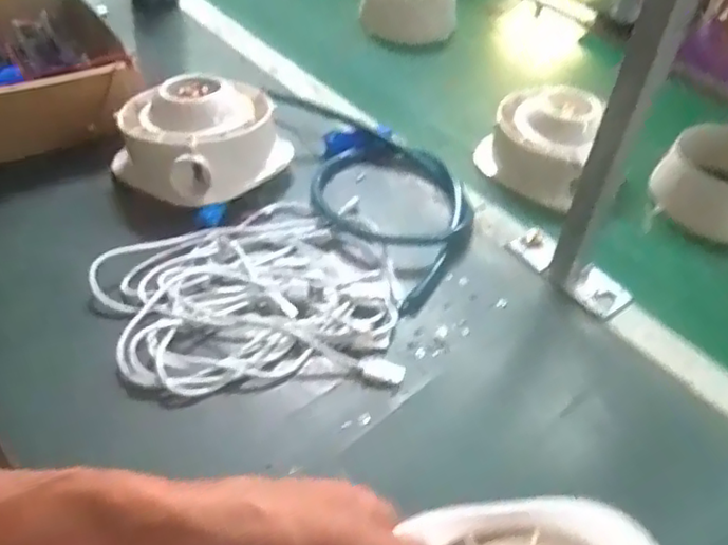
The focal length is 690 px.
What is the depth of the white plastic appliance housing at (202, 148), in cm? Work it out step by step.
Edges: (116, 153), (294, 152)
Actual size ≈ 15.7 cm
Size in pixels = √((294 - 116)² + (153 - 152)²) = 178 px
Depth = focal length × actual size / size in pixels = 690 × 15.7 / 178 = 60.9 cm
